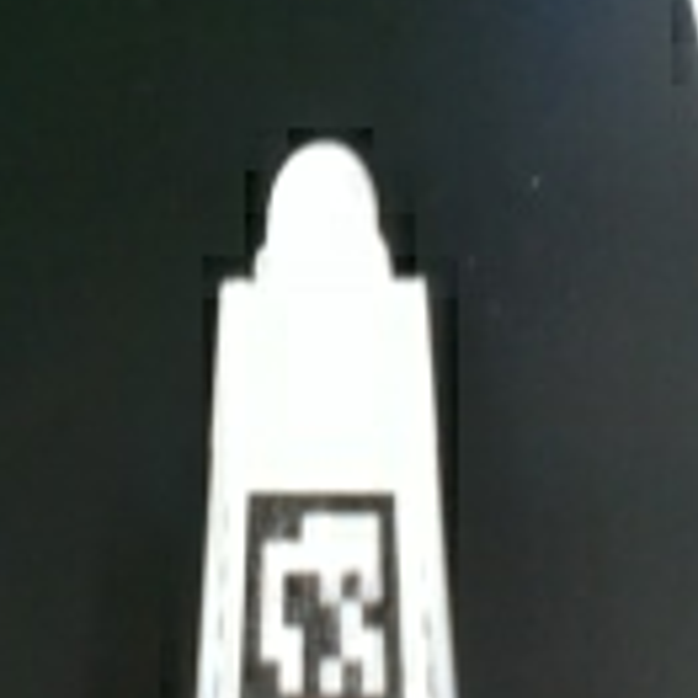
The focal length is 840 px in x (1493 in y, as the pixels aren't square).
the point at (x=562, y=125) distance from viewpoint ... 7.6 in
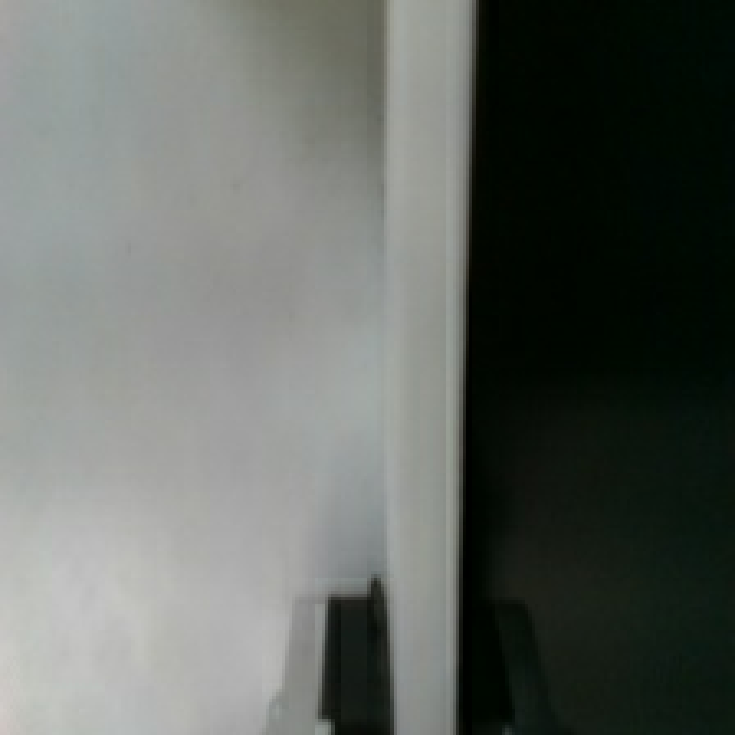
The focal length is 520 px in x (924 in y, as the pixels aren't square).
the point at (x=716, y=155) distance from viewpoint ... 3.2 in
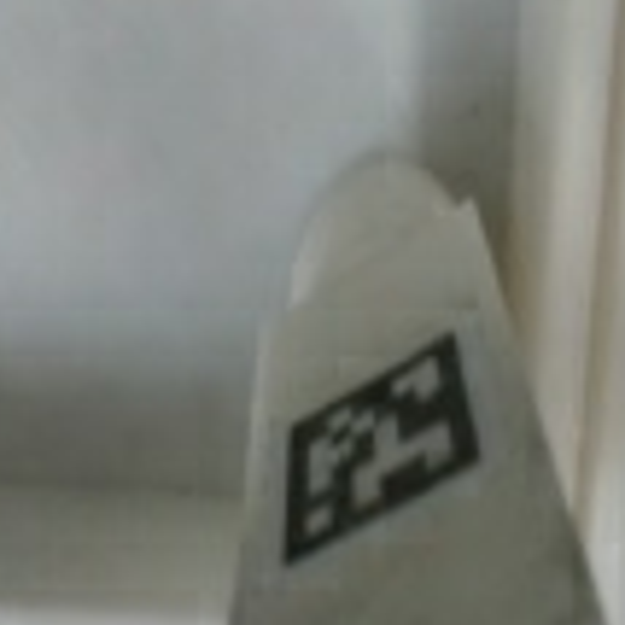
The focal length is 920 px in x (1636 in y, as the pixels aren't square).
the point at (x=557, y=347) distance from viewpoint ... 5.2 in
